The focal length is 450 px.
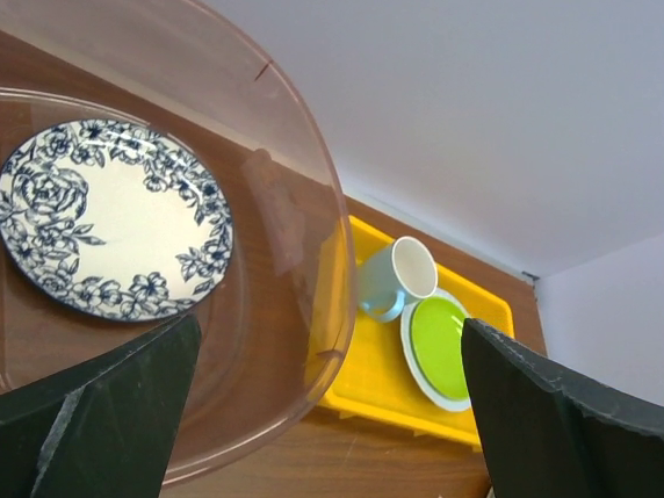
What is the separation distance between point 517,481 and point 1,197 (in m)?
0.445

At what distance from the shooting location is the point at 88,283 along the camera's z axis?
417mm

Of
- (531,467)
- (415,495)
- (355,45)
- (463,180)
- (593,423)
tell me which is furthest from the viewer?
(463,180)

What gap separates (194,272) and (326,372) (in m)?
0.202

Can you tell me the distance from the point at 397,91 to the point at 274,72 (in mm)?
180

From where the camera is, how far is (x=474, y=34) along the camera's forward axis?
501mm

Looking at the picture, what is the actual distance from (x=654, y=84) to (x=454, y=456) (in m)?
0.564

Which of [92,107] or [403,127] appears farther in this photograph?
[403,127]

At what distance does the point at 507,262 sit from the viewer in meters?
0.957

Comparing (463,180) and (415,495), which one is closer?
(415,495)

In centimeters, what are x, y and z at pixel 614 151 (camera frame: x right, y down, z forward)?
(42.7, -14.8, 66.0)

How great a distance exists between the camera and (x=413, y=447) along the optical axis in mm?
592

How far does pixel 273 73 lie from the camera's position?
468mm

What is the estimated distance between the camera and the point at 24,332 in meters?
0.383

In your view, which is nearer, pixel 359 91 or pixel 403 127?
pixel 359 91

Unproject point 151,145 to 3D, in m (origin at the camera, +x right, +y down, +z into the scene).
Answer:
(-0.198, -0.114, 0.505)

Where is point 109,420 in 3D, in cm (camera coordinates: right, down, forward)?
(-4.6, 3.6, 9.5)

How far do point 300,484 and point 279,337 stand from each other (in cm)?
15.9

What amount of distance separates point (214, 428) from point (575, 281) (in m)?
0.844

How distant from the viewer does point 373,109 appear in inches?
23.63

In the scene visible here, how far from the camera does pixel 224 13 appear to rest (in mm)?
489

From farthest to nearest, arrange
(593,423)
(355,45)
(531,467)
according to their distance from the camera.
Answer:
(355,45) → (531,467) → (593,423)

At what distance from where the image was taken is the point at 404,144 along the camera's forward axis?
657 millimetres
